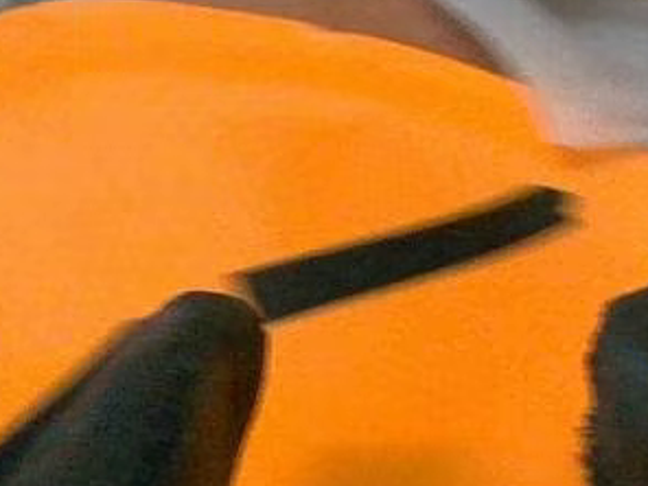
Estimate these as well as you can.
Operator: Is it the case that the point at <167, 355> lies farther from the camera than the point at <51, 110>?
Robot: no
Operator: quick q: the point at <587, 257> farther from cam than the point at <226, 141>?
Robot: no
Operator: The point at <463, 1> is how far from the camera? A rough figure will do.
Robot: 11 inches
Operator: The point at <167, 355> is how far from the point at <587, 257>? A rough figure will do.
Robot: 5 inches
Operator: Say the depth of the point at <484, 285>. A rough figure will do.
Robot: 7 inches
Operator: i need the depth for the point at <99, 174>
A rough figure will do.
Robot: 9 inches
